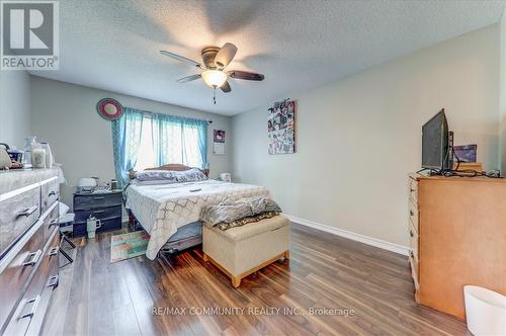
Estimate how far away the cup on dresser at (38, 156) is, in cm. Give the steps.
Opposite edges: (38, 148), (38, 168)
Actual span ~ 15.0 cm
Span in the image = 168 - 148 = 20 px
Focal length ~ 190 px
Depth = focal length * actual span / span in the image = 190 * 15.0 / 20 = 142.5 cm
